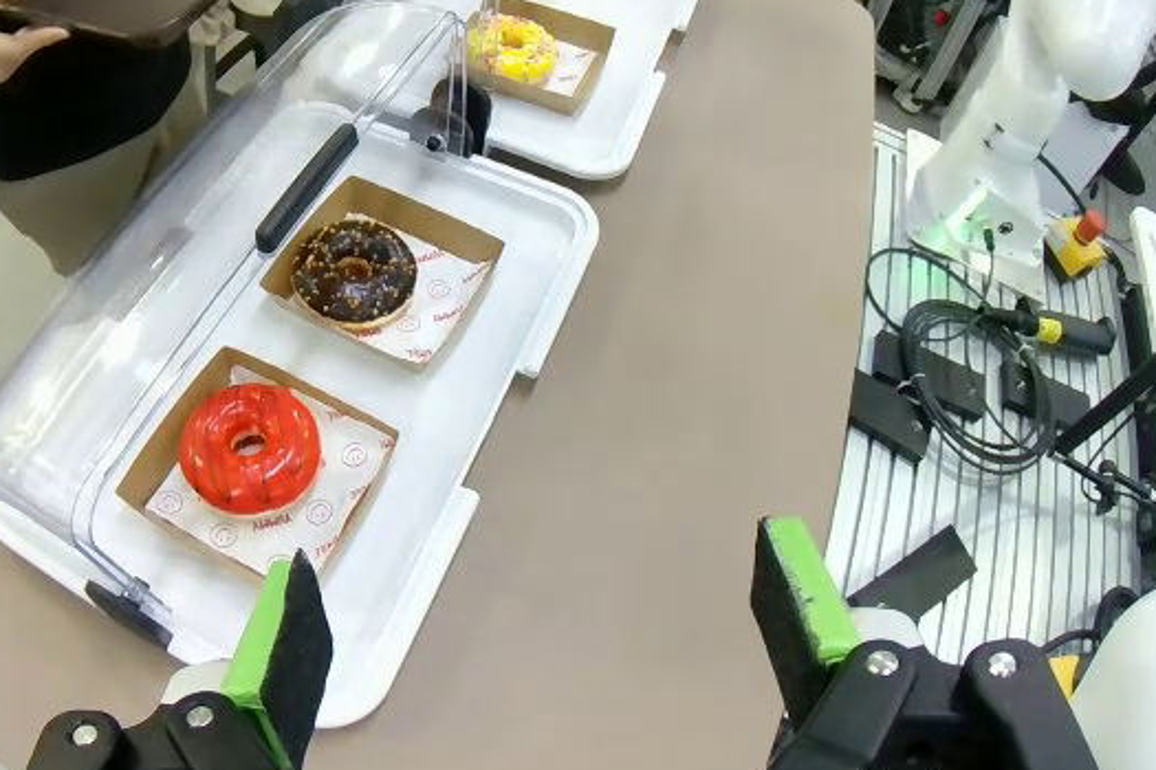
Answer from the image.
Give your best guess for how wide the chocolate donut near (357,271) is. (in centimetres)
9.0 cm

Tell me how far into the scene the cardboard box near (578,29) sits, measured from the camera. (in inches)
31.4 in

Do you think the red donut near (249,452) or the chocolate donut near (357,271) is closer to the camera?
the red donut

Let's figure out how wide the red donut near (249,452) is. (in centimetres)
8.9 cm

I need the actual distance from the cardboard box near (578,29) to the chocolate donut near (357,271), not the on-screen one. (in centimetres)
39.6 cm

